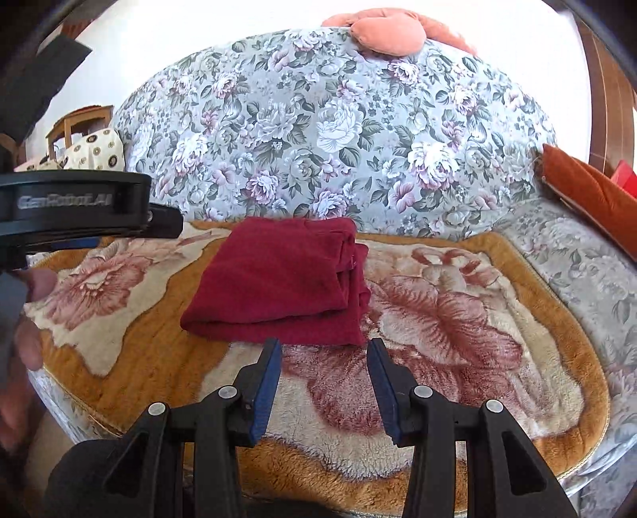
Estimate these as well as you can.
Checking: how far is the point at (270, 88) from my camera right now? Depth: 0.448 m.
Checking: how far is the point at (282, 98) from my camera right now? Depth: 0.456 m.
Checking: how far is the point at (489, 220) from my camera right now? Depth: 0.441 m.
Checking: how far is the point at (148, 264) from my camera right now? Depth: 0.357 m.
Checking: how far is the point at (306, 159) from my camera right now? Depth: 0.481 m.
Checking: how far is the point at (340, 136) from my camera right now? Depth: 0.469 m.
